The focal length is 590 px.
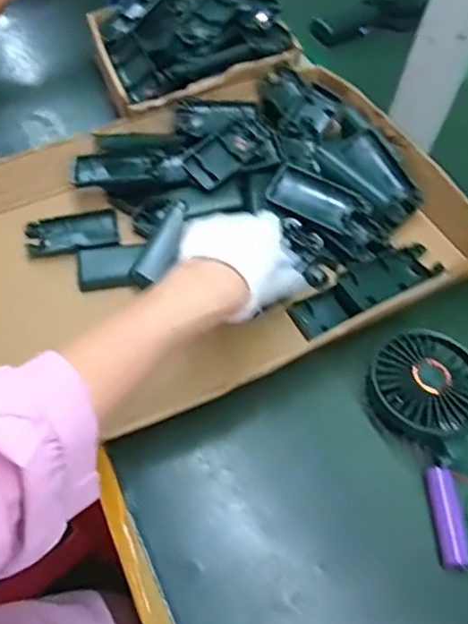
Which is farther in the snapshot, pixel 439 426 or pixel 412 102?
pixel 412 102

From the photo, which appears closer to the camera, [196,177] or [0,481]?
[0,481]

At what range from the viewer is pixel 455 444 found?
0.475 metres

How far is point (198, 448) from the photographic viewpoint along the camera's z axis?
48.8 centimetres

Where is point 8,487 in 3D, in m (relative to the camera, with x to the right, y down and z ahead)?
(-0.131, 0.101, 0.339)

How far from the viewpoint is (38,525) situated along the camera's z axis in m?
0.360

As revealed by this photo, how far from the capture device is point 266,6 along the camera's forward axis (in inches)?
26.93

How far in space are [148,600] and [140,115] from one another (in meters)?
0.456

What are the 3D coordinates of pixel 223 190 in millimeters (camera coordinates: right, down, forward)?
(-11, -124, 591)

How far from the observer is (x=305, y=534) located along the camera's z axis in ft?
1.515

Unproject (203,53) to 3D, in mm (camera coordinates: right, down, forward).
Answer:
(-33, -279, 618)

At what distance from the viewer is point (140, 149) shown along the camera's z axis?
1.960ft

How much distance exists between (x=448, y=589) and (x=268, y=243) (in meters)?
0.281

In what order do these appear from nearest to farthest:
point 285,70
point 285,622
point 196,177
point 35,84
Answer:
1. point 285,622
2. point 196,177
3. point 285,70
4. point 35,84

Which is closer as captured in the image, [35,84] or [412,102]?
[412,102]

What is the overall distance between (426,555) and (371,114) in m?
0.420

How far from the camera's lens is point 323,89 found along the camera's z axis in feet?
2.132

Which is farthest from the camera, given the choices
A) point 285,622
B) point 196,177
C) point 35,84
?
point 35,84

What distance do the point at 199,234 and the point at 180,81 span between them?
0.242 meters

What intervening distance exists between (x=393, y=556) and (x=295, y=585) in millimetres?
76

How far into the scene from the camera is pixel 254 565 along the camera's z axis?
44.7 centimetres

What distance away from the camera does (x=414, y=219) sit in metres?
0.600

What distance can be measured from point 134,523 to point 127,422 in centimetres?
8.1
